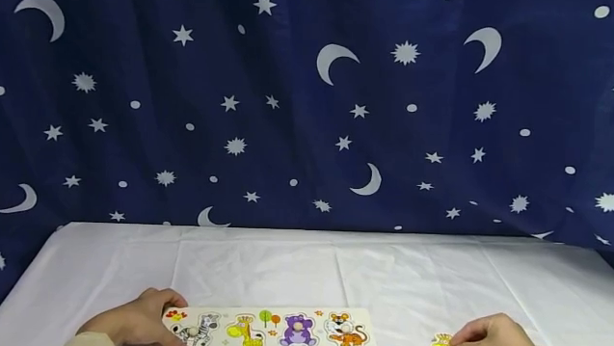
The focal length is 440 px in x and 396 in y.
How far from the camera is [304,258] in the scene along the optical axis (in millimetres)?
769

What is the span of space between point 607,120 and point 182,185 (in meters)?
0.641

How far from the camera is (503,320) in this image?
55.1 centimetres

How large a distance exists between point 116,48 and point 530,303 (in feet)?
2.474

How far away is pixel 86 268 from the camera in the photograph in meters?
0.694

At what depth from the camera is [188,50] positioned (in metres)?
0.609

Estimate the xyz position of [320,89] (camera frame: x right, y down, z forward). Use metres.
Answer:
(0.020, -0.135, 0.649)

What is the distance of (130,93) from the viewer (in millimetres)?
648

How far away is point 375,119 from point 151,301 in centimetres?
42.7

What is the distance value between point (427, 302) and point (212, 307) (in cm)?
32.9

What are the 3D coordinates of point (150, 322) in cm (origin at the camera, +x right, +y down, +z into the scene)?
(-19.3, 20.4, 54.0)

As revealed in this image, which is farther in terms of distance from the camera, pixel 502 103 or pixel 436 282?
pixel 436 282

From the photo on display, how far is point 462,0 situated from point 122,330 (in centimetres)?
59.3

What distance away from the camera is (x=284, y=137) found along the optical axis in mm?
705

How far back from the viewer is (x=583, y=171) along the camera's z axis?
2.183 ft

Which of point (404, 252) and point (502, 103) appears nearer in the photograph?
point (502, 103)

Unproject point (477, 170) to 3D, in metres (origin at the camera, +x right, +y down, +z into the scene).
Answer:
(0.277, -0.004, 0.732)

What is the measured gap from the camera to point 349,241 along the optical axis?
82.1 centimetres

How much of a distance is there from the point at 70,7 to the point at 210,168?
32.3 cm

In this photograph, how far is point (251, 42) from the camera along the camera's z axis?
613mm
